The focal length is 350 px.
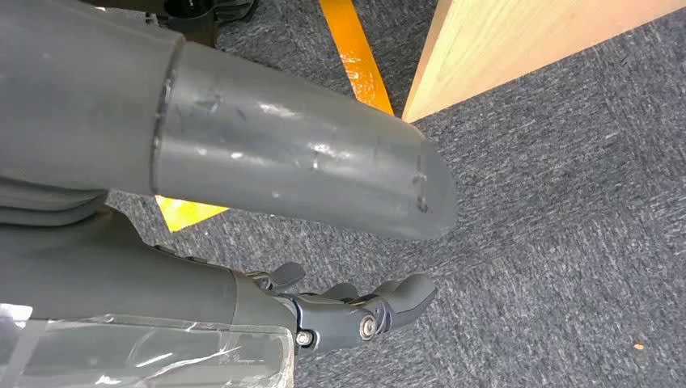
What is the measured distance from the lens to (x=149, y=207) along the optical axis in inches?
29.12

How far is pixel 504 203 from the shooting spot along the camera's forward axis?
2.226 feet

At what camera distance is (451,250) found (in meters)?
0.69

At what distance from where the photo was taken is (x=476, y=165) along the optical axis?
68.0 cm

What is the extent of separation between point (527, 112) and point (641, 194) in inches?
10.49

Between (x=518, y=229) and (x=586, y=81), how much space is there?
1.027 ft

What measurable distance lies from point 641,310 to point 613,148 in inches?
12.55

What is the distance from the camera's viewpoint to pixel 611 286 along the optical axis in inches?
26.33

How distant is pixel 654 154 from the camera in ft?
2.15

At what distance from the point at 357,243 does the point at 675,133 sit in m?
0.64

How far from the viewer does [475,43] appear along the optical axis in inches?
13.48

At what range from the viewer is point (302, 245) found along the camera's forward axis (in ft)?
2.35

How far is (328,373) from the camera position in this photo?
2.370ft

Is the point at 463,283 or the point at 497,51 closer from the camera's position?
the point at 497,51

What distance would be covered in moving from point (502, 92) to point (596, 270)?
1.282ft

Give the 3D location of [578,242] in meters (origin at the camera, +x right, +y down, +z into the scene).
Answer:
(0.460, 0.084, 0.670)

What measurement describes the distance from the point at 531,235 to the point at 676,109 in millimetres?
356

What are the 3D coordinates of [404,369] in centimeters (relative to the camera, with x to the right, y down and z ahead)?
(12.9, 34.9, 70.9)

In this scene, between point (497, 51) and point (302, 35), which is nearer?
point (497, 51)

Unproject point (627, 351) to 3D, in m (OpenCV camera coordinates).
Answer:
(0.555, 0.297, 0.670)
